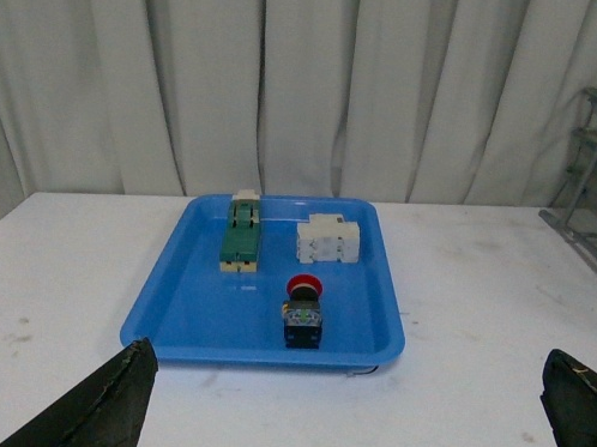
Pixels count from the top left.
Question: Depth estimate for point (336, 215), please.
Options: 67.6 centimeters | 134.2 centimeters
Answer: 67.6 centimeters

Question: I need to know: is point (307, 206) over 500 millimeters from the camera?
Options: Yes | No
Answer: Yes

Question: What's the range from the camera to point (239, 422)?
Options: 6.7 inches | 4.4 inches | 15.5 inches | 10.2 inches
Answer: 15.5 inches

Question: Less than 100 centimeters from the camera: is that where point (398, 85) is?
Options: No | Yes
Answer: Yes

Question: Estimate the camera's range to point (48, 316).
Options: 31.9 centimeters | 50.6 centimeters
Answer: 50.6 centimeters

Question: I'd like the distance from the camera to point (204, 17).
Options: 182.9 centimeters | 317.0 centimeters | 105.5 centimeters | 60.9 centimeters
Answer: 60.9 centimeters

